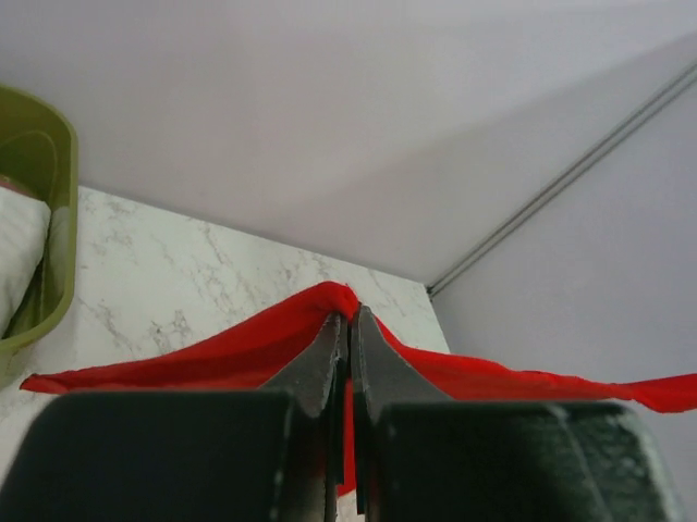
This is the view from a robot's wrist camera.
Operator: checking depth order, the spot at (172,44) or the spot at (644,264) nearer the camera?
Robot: The spot at (172,44).
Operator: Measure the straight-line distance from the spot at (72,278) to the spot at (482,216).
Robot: 87 cm.
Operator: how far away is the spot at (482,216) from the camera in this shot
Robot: 105 cm.
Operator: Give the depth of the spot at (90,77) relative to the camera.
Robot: 60 cm.
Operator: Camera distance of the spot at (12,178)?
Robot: 61 cm.
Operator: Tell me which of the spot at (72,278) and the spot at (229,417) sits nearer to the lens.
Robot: The spot at (229,417).
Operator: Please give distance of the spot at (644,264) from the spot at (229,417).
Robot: 100 cm.
